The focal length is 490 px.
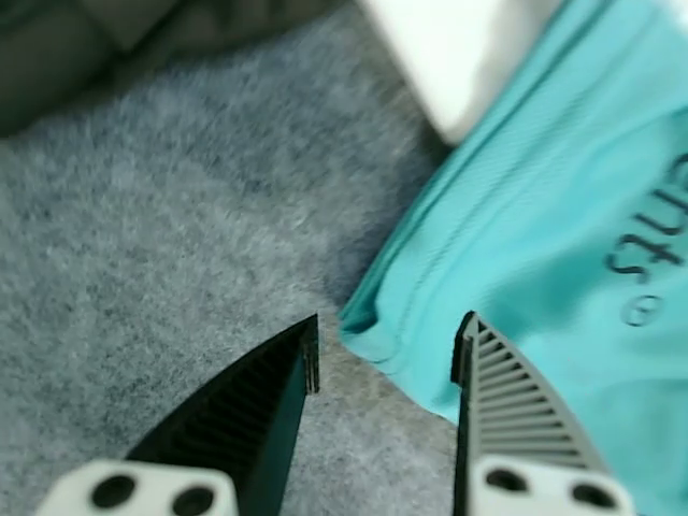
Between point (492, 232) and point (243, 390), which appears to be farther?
point (492, 232)

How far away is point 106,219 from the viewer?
158 millimetres

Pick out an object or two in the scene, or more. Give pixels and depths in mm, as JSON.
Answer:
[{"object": "white shirt", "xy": [472, 54], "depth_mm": 152}, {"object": "dark shirt", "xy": [108, 32], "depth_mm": 140}]

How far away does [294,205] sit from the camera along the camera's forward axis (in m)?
0.159

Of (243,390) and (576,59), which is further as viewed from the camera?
(576,59)

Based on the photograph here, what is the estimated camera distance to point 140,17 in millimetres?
140

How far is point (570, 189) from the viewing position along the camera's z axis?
0.152 m

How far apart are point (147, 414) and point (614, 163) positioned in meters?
0.173

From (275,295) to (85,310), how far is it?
6.3 cm

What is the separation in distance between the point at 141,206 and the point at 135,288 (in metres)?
0.027

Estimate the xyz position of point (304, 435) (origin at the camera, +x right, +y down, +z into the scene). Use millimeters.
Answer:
(-11, 64, 173)

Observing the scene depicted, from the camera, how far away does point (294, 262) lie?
0.162 meters

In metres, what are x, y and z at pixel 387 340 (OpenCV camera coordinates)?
(0.016, 0.027, 0.153)

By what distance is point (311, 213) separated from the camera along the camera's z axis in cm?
16.0

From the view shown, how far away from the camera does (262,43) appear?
150 mm

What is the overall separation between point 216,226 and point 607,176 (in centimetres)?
12.5

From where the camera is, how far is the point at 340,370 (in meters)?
0.170
